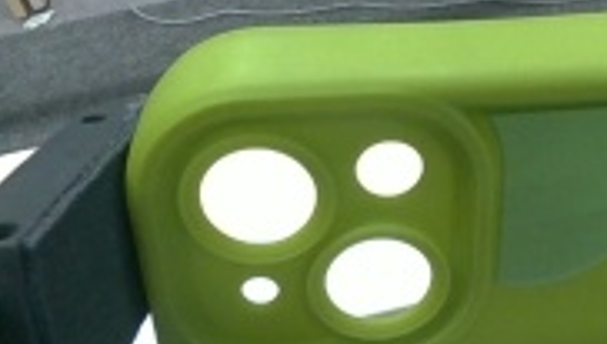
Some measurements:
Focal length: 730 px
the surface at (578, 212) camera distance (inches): 3
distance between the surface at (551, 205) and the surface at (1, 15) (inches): 70
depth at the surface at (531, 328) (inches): 3
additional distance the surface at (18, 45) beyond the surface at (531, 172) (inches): 59
